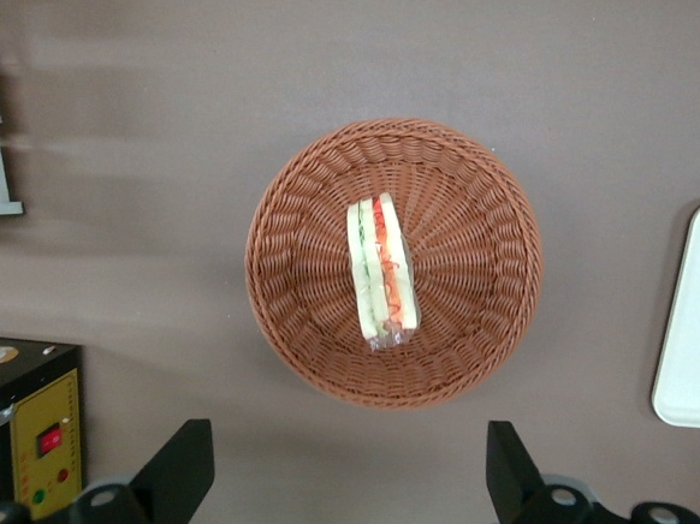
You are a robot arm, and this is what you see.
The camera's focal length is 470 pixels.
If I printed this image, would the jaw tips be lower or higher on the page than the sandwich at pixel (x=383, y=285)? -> In the image, the jaw tips appear lower than the sandwich at pixel (x=383, y=285).
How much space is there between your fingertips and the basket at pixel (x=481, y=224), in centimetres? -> About 36.9 cm straight-line.
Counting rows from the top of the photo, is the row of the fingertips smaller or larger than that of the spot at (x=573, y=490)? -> The row number is smaller for the fingertips.
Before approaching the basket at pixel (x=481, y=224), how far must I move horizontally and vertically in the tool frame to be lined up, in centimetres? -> Move 11.4 cm right and 5.3 cm up.
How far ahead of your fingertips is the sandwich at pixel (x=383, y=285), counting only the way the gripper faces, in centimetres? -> About 25.0 cm.
